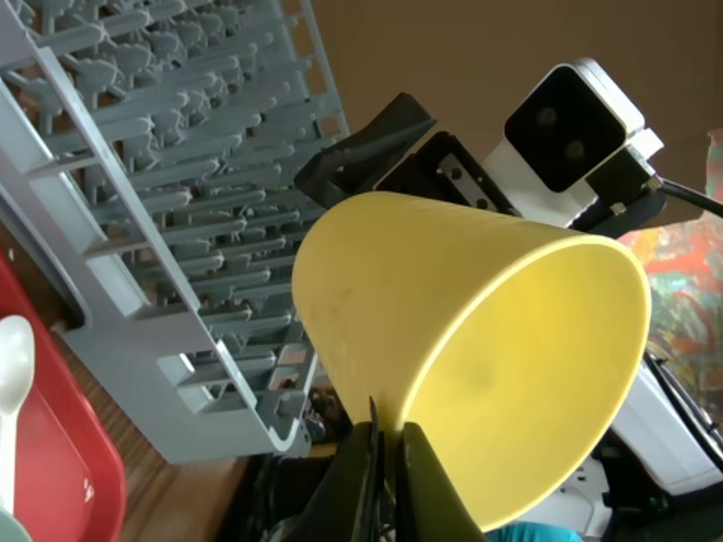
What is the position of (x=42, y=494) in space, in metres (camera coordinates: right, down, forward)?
(-0.192, 0.135, 0.304)

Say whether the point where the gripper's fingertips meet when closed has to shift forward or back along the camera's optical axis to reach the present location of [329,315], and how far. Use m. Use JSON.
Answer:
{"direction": "forward", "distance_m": 0.027}

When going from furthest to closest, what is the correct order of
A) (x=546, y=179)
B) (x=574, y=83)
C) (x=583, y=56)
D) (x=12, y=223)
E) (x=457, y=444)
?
1. (x=583, y=56)
2. (x=12, y=223)
3. (x=546, y=179)
4. (x=574, y=83)
5. (x=457, y=444)

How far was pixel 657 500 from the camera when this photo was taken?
397mm

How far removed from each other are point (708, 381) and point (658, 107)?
231.4 centimetres

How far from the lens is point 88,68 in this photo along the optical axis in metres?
0.360

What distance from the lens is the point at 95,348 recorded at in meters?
0.337

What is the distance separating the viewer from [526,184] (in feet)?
0.722

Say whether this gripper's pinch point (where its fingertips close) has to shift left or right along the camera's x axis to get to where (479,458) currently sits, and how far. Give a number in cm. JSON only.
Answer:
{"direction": "right", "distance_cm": 2.8}

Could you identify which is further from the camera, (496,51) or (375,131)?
(496,51)

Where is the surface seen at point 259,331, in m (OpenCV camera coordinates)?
(-0.101, 0.061, 0.495)

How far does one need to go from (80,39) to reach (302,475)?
415mm

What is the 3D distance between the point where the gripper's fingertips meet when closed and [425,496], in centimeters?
3.2

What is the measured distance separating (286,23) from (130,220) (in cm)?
49.0

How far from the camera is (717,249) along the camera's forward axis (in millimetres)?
2224

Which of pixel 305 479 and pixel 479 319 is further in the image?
pixel 305 479

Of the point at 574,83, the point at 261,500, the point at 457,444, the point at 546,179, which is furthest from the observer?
the point at 261,500

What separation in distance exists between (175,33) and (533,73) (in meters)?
0.520

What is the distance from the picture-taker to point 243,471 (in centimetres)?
51.1

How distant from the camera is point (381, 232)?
4.83 inches

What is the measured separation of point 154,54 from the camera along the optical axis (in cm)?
44.5

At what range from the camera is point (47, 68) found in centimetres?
22.9

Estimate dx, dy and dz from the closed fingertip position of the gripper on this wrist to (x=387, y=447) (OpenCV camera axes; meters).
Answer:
(0.000, -0.002, -0.007)

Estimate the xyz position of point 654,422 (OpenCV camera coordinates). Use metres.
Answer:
(0.223, 0.115, 0.356)

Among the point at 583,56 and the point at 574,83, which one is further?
the point at 583,56

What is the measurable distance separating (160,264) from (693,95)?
0.786m

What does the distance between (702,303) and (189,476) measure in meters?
2.638
